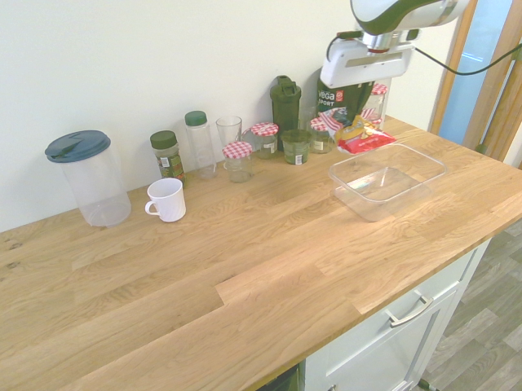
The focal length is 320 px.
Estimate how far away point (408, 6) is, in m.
0.400
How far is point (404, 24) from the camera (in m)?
0.445
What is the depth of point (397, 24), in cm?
43.4
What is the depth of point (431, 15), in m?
0.451
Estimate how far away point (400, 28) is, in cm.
45.3
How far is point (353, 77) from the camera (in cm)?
62.1
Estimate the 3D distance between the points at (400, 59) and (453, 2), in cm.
19.6
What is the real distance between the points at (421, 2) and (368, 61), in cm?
22.9
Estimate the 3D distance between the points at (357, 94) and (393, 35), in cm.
12.8
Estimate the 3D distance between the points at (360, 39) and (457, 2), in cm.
15.7
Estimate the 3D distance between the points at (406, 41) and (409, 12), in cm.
22.7
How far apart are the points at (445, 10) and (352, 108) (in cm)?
25.6
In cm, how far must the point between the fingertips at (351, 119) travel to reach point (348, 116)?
1.2
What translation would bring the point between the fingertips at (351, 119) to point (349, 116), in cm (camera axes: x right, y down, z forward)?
-0.8, -0.5, -0.9
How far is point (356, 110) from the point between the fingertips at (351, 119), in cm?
3.2
